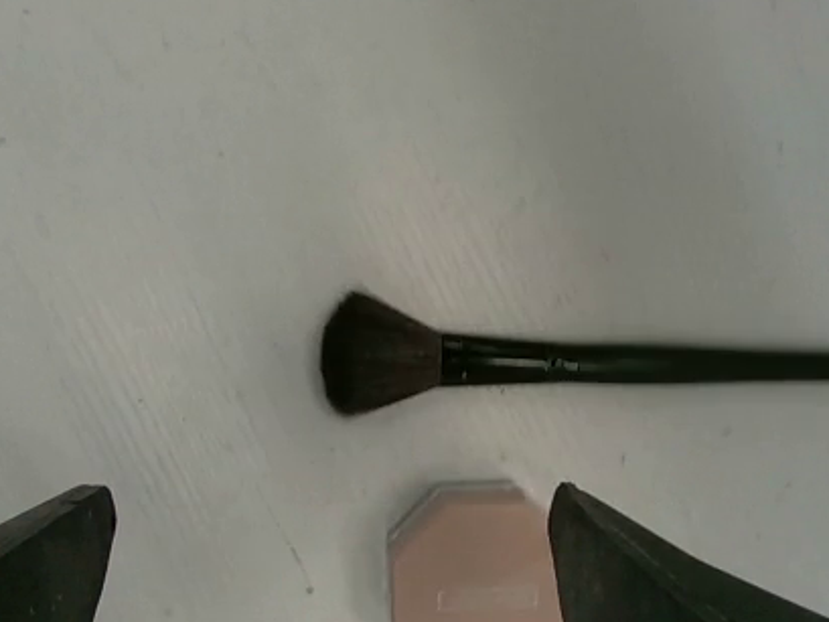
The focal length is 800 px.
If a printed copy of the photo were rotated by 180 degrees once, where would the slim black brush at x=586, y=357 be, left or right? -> left
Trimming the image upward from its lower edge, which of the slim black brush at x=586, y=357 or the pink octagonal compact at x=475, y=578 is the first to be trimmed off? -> the pink octagonal compact
